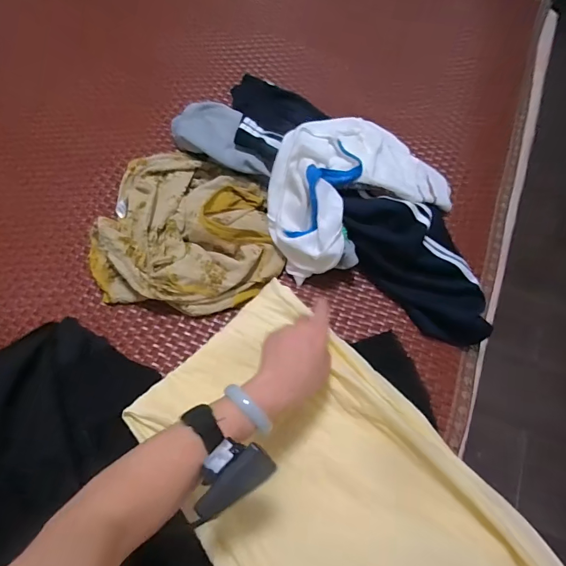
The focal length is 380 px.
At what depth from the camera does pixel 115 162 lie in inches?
27.65

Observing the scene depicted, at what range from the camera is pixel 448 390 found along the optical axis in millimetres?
542

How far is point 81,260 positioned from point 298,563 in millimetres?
521

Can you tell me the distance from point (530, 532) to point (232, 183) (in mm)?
611

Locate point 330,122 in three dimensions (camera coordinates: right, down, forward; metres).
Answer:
(0.076, -0.259, 0.618)

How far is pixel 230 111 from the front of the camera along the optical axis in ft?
2.126

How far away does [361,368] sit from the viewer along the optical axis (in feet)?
1.724

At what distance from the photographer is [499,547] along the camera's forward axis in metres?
0.443

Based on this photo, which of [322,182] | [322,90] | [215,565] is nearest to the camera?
[215,565]

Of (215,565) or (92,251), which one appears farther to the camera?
(92,251)

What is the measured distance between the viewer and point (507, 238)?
720mm

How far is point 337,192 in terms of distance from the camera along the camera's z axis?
1.798 feet

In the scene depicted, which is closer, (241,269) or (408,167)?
(241,269)

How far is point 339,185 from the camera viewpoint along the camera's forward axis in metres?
0.554

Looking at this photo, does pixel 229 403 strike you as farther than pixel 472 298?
No

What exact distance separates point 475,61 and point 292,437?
0.890 meters

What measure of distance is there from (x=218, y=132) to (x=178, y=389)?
1.327 ft

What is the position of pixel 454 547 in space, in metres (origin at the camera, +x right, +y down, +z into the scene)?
(0.196, 0.302, 0.438)

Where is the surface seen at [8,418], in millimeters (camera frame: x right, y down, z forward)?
(-338, 167, 471)

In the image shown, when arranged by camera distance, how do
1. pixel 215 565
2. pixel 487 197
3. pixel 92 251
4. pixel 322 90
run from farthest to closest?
pixel 322 90
pixel 487 197
pixel 92 251
pixel 215 565

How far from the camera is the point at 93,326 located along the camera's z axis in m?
0.571

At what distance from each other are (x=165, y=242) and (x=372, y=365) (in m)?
0.359

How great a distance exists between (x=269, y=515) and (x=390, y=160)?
53.1 cm
